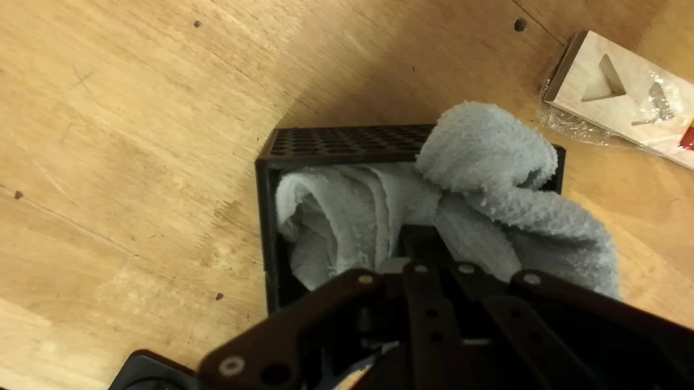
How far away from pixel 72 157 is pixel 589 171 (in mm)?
387

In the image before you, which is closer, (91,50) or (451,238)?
(451,238)

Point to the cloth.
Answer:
[482, 157]

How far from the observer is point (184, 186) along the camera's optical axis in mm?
285

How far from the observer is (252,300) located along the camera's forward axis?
0.316 m

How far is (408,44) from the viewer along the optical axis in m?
0.280

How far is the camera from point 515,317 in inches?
3.76

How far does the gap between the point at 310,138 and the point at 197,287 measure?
0.161 metres

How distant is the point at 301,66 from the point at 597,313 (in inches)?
9.09

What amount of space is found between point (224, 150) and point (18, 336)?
0.211m

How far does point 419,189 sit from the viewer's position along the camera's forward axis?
0.548 feet

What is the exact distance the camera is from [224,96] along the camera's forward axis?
27.3 cm

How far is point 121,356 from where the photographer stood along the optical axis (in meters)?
0.313

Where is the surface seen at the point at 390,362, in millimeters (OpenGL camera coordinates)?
(9, -37, -89)

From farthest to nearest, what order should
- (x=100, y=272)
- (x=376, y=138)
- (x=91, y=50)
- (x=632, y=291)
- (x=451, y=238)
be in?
(x=632, y=291)
(x=100, y=272)
(x=91, y=50)
(x=376, y=138)
(x=451, y=238)

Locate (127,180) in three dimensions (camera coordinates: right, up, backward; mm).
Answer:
(-155, 12, -279)

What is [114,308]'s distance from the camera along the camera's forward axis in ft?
0.991

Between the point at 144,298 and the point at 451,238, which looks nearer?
the point at 451,238
